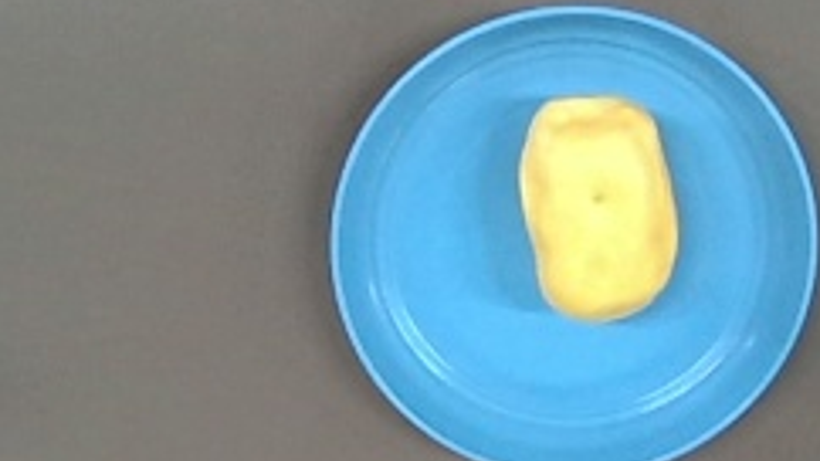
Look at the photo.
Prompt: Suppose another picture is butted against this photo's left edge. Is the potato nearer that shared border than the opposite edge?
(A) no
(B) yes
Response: A

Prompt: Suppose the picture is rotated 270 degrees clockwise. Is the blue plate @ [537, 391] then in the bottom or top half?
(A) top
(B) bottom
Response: A

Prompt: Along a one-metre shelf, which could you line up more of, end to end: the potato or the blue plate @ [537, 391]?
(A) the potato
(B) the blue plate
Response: A

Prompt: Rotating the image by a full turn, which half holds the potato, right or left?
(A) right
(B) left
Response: A

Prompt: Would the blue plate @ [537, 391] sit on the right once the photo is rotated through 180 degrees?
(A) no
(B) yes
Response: A

